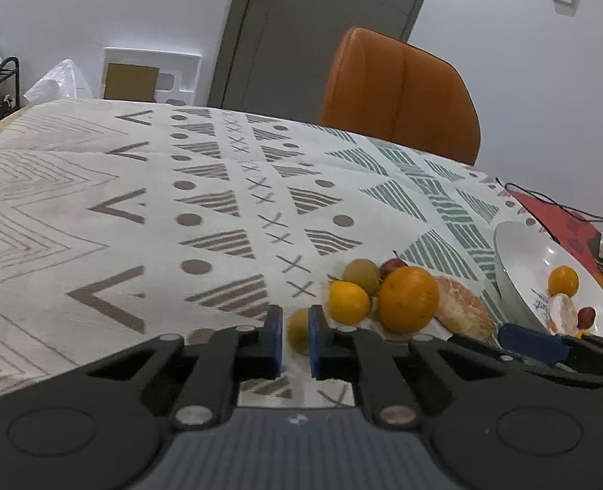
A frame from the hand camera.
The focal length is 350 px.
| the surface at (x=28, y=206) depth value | 19.2 cm |
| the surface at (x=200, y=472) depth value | 4.5 cm |
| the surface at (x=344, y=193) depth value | 31.5 cm |
